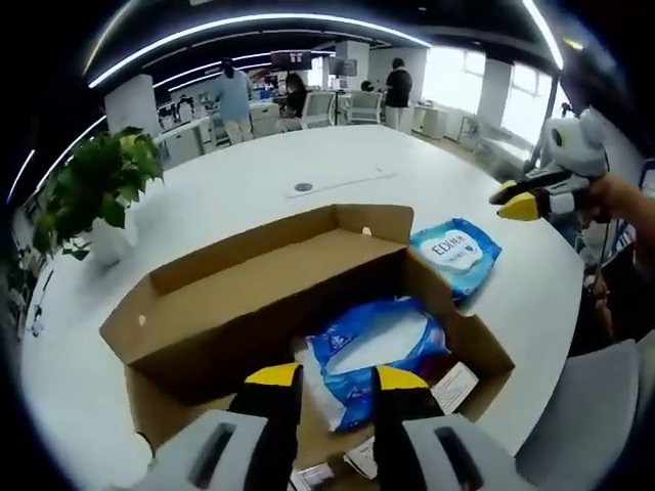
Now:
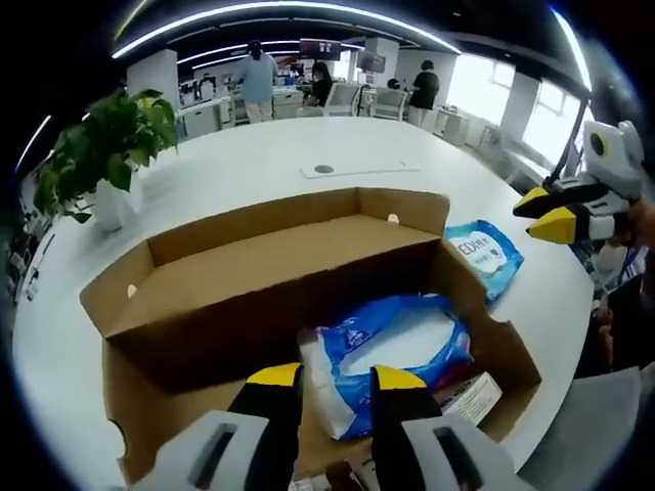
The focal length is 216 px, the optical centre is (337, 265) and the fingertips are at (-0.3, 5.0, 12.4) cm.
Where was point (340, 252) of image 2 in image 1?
[321, 268]
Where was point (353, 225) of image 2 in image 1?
[332, 241]
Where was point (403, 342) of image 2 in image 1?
[381, 341]
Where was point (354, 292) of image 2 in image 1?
[334, 303]
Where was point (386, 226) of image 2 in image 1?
[360, 239]
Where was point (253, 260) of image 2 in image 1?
[248, 284]
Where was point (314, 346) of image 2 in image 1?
[305, 353]
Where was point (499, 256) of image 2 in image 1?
[475, 251]
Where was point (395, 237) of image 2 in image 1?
[368, 250]
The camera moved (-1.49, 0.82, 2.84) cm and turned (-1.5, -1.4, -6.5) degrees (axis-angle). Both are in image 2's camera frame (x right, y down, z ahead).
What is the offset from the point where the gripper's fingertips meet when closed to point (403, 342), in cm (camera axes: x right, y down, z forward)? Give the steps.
Same point in image 1: (381, 341)
Lens distortion: too large to triangulate
Estimated depth ~ 14.9 cm
Right of the camera ~ 4.9 cm
Down from the camera ~ 5.7 cm
Offset = (right, down, depth) - fingertips = (4.9, 5.7, 14.9) - (-0.3, 5.0, 12.4) = (5.2, 0.7, 2.5) cm
Would the fingertips close on that exact spot? no
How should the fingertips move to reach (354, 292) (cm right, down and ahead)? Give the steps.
Same point in image 1: (334, 303)
Lens distortion: small
Without the rotation = (334, 303) rotated by (1.5, 1.4, 6.5) degrees = (335, 297)
Disparity in x = 335 - 354 = -19 px
Pixels from centre = 335 - 337 = -2 px
Depth = (focal length * move right - pixels from centre * move ahead) / disparity = (216 * (-1.49) - (-2) * 2.84) / (-19) = (-321.84 - (-5.68)) / (-19) = -316.16 / (-19) = 16.6 cm
Right of the camera = (x - centre x) * depth / focal length = (354 - 337) * 16.6 / 216 = 1.3 cm
Down from the camera = (y - centre y) * depth / focal length = (292 - 265) * 16.6 / 216 = 2.1 cm
Offset = (right, down, depth) - fingertips = (1.3, 2.1, 16.6) - (-0.3, 5.0, 12.4) = (1.6, -2.9, 4.2) cm
Would the fingertips close on that exact spot? no
